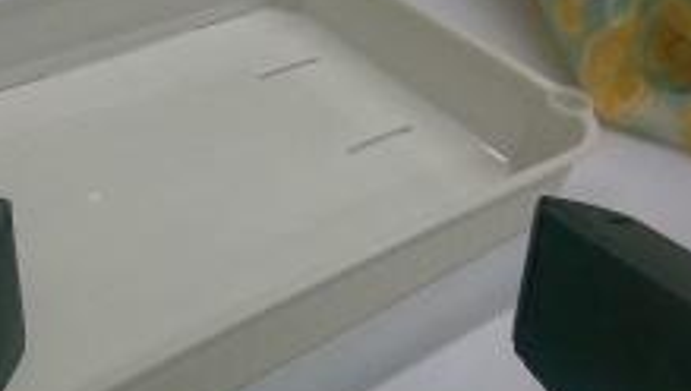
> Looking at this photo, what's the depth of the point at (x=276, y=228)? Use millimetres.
roughly 251 millimetres
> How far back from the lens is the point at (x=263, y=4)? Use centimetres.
roughly 37.0 centimetres
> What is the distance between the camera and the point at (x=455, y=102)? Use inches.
roughly 12.1 inches
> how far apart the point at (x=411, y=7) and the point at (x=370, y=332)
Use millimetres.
roughly 153 millimetres
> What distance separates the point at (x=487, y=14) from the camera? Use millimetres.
roughly 403 millimetres
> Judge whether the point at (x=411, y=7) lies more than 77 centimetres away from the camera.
no
